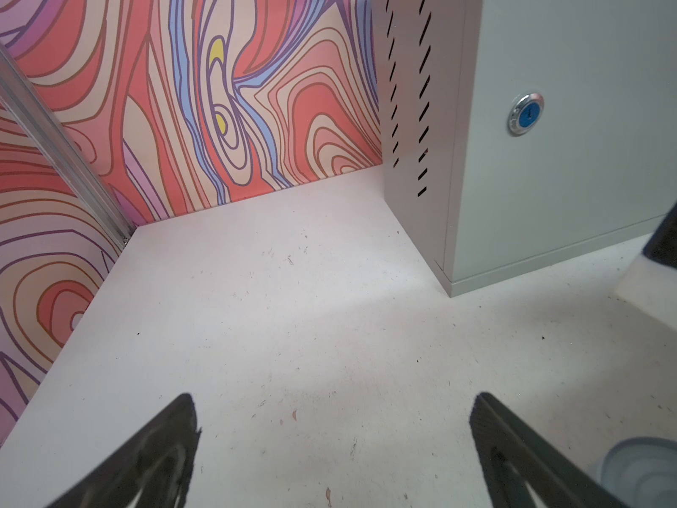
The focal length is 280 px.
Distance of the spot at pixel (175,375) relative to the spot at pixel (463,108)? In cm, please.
about 36.4 cm
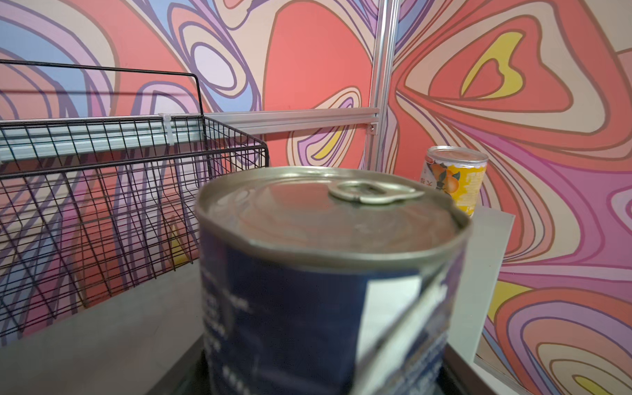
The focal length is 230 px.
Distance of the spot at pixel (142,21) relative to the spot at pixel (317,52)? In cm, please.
about 27.1 cm
